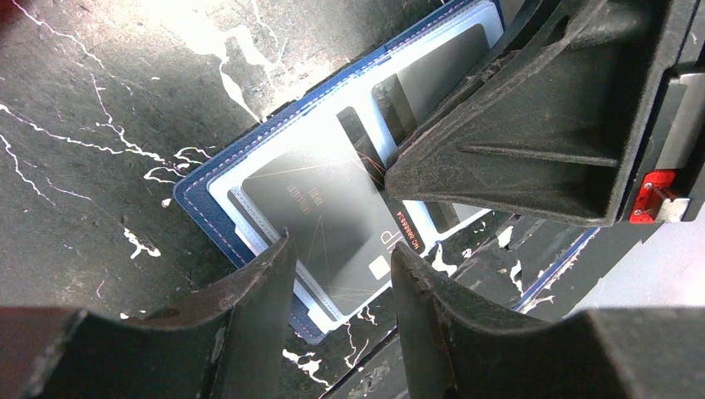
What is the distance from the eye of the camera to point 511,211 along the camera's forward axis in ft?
0.443

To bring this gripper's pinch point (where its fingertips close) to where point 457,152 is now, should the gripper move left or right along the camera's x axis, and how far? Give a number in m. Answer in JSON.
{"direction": "right", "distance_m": 0.044}

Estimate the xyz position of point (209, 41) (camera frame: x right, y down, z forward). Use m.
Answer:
(-0.047, -0.056, 0.124)

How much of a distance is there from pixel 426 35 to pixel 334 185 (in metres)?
0.075

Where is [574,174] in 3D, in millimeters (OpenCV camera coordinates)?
(81, -10, 127)

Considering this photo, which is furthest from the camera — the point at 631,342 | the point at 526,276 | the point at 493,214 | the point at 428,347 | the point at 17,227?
the point at 526,276

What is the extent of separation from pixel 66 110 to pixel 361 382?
198 mm

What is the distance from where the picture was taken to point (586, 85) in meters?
0.109

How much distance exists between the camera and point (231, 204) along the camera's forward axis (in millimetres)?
142

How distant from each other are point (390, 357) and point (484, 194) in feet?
0.428

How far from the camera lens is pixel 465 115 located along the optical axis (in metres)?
0.122

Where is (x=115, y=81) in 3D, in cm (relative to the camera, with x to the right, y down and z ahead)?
(-7.6, -4.0, 11.6)

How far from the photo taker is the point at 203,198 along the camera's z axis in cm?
13.7

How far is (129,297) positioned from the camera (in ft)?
0.461

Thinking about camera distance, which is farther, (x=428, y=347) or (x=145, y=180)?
(x=145, y=180)

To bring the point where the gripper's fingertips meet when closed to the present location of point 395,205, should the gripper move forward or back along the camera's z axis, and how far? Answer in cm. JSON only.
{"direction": "forward", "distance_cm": 2.2}

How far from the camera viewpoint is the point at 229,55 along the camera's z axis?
0.419 ft

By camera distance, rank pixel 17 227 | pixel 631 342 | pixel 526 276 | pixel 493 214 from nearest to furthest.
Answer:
pixel 631 342 → pixel 17 227 → pixel 493 214 → pixel 526 276

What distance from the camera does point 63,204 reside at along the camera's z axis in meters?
0.121

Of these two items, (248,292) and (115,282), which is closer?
(248,292)

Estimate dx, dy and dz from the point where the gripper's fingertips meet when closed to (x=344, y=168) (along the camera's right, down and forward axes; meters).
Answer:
(0.002, -0.033, 0.006)

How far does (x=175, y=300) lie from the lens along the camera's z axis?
0.149 meters

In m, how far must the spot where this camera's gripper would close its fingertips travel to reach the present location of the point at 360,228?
0.022

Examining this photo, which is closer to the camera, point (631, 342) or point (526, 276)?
point (631, 342)

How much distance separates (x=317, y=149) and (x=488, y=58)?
2.99 inches

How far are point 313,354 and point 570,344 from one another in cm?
17.2
